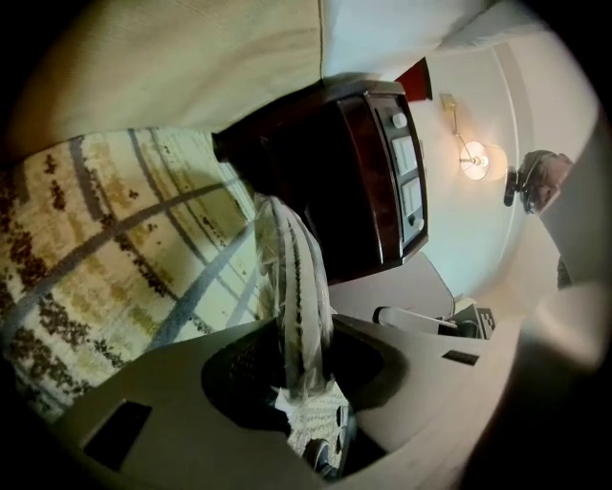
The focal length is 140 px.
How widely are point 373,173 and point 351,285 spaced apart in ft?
2.348

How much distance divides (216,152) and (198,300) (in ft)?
1.111

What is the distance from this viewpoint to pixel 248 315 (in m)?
0.255

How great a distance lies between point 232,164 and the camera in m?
0.362

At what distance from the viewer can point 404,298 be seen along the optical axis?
599mm

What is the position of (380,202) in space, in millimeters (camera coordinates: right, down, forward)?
(192, -98, 330)

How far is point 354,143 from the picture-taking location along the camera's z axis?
0.891 feet

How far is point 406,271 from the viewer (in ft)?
2.430

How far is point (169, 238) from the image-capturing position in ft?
0.528

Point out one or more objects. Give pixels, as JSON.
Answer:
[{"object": "wall lamp", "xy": [473, 161]}]

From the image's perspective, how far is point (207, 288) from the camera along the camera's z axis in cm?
19.5

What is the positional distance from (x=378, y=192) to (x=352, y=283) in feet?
2.222

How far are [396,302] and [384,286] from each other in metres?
0.133

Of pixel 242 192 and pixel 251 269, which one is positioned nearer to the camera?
pixel 251 269

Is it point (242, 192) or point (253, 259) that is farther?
point (242, 192)

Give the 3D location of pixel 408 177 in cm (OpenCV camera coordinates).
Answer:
(28.2, -17.2, 31.8)

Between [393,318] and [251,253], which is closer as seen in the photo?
[393,318]

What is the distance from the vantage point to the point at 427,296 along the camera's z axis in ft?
1.768
